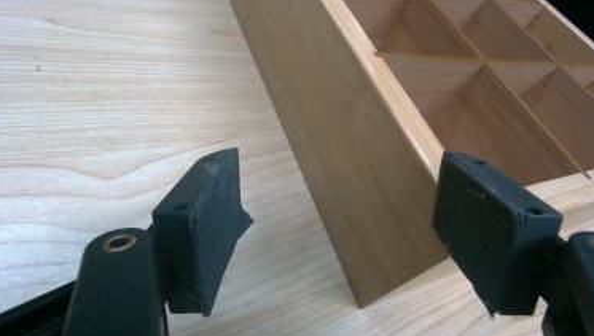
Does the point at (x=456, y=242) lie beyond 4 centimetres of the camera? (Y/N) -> Y.
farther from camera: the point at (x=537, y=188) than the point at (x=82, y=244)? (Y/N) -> N.
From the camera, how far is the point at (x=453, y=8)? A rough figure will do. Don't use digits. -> Twenty-three centimetres.
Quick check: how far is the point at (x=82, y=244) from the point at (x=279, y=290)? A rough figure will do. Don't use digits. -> Eight centimetres.
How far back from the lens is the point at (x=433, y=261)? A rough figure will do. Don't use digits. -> Ten centimetres.
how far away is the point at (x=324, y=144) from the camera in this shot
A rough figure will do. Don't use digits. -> Sixteen centimetres.
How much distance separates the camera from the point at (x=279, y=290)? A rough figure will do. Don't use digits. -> Fifteen centimetres.
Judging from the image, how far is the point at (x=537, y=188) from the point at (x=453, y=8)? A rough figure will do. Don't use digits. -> Seventeen centimetres.
